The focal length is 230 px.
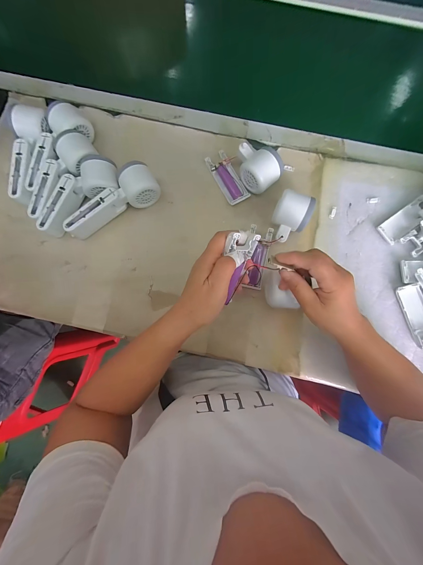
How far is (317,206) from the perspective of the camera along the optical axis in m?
0.409

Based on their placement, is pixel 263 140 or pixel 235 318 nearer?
pixel 235 318

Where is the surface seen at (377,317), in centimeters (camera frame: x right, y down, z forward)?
(28.0, 6.0, 38.1)

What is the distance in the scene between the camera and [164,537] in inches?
6.11

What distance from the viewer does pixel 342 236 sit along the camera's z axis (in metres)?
0.400

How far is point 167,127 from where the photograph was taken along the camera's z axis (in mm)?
430

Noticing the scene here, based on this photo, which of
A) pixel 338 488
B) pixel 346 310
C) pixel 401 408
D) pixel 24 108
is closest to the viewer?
pixel 338 488

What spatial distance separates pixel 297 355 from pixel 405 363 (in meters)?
0.135

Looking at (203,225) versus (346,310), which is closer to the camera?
(346,310)

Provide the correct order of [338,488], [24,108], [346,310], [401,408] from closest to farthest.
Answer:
[338,488] < [346,310] < [401,408] < [24,108]

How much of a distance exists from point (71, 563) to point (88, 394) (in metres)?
0.150

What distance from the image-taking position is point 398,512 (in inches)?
6.65

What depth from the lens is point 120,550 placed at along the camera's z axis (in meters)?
0.153

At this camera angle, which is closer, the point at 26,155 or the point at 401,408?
the point at 401,408

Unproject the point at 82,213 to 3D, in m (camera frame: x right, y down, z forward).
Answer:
(-0.213, -0.113, 0.371)

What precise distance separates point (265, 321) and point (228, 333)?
65mm

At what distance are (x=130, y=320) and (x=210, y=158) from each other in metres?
0.327

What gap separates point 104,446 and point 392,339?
441mm

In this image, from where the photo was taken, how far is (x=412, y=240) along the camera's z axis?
15.38 inches

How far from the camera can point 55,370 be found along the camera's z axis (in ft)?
3.469

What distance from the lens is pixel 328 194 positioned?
0.406 m

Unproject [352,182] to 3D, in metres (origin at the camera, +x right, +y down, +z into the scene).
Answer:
(0.254, -0.179, 0.407)

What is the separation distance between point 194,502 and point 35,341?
548 millimetres
